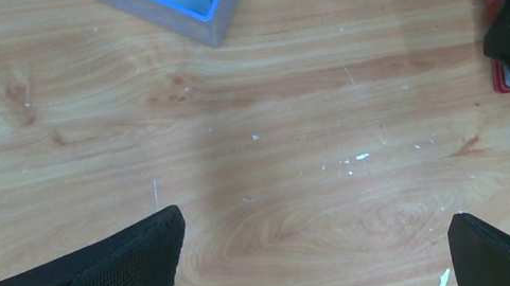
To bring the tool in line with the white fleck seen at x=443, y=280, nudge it right.
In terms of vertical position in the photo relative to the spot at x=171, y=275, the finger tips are further up.
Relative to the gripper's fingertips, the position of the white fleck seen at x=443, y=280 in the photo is lower.
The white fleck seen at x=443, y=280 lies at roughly 31.1 cm from the camera.
